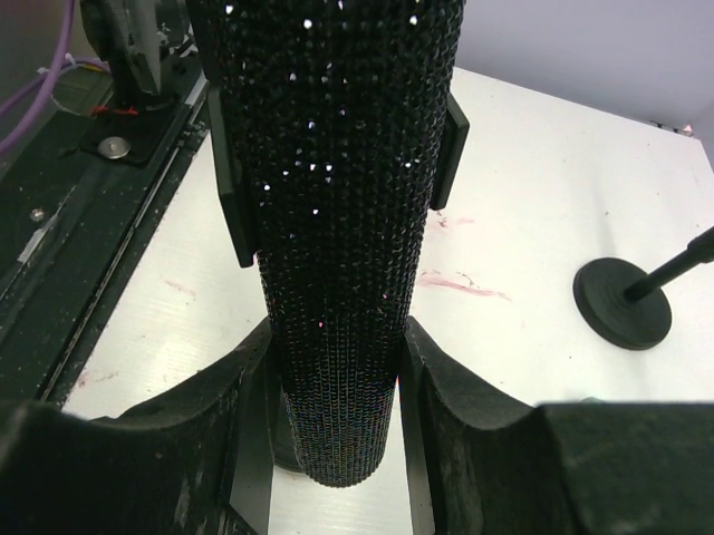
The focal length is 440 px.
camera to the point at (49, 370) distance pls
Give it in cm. 33.7 cm
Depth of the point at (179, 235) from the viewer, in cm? 42.1 cm
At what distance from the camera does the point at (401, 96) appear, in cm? 6.6 cm
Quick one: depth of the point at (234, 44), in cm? 6.1 cm
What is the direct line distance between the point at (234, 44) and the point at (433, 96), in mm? 31 mm
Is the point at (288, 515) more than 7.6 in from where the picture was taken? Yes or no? No
